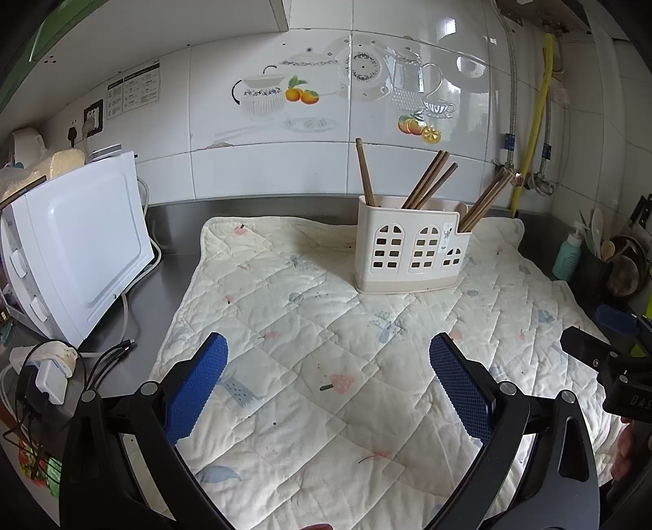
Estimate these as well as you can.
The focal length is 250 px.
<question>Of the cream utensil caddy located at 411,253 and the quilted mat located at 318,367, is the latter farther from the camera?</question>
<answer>No.</answer>
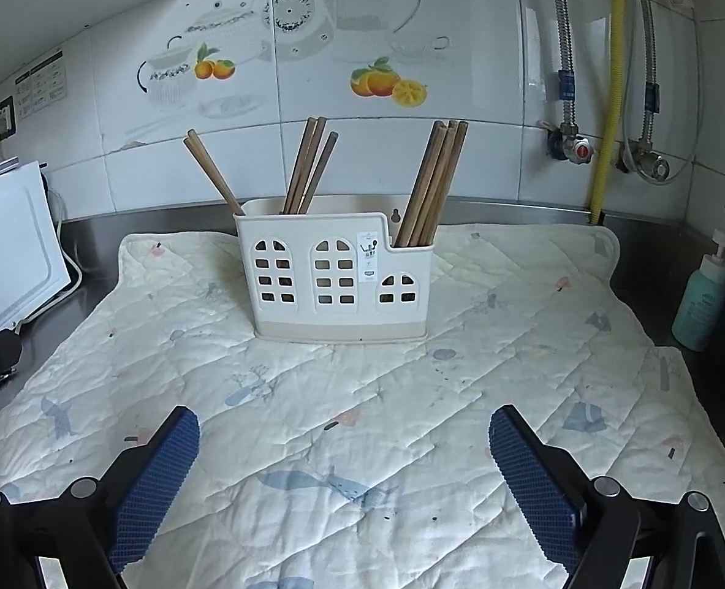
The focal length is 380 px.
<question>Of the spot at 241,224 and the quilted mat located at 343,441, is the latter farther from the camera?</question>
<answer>No.</answer>
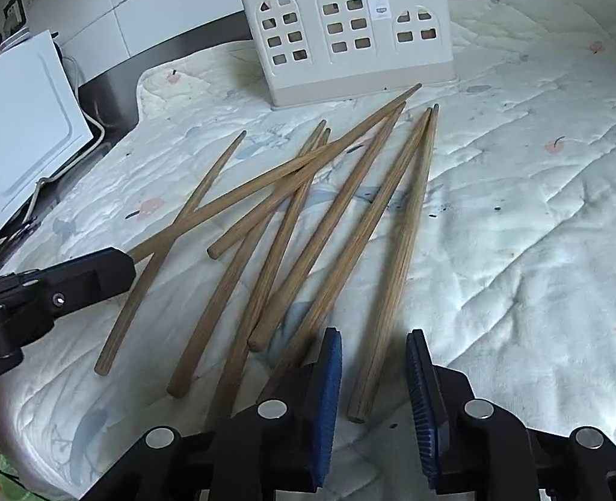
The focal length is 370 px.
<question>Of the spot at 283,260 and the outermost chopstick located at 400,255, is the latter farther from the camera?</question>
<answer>No.</answer>
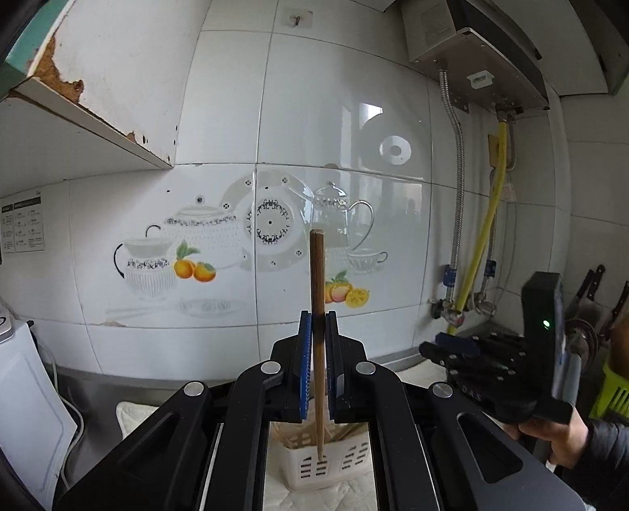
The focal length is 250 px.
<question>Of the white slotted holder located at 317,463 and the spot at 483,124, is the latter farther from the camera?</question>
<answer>Yes.</answer>
